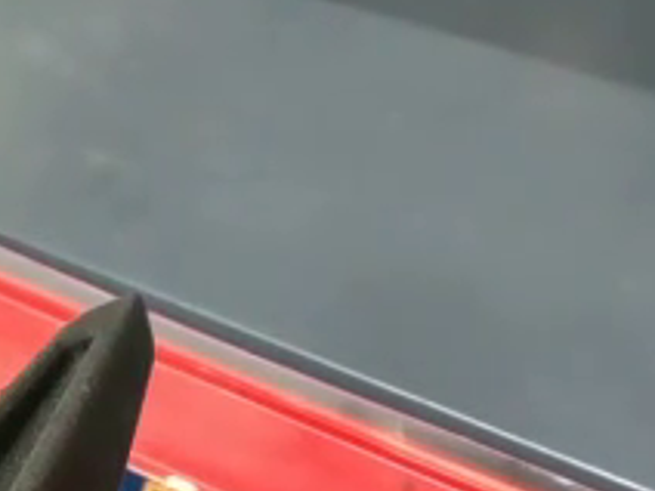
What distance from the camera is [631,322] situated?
10.26 inches

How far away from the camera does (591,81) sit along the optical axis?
326 millimetres

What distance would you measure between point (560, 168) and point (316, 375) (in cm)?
10.1

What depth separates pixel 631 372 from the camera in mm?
249

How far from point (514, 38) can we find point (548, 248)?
0.09 m

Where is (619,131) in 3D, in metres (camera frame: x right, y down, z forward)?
(0.091, -0.036, 0.310)

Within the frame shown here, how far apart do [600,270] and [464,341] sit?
0.150ft

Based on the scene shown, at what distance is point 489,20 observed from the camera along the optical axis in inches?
13.79

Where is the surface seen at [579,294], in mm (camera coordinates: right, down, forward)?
(69, 13, 269)

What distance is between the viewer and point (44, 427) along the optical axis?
3.87 inches

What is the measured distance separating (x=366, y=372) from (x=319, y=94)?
10.9 centimetres

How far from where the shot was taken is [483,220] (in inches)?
11.42

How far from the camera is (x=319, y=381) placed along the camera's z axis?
260 millimetres

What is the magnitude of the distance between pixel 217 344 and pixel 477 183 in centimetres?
9.1

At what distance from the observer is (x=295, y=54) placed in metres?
0.34

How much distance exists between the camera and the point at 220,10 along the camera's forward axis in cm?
36.3

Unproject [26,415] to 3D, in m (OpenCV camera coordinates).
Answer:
(-0.028, 0.017, 0.100)

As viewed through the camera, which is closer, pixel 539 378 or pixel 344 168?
pixel 539 378

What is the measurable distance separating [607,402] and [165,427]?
0.12 m
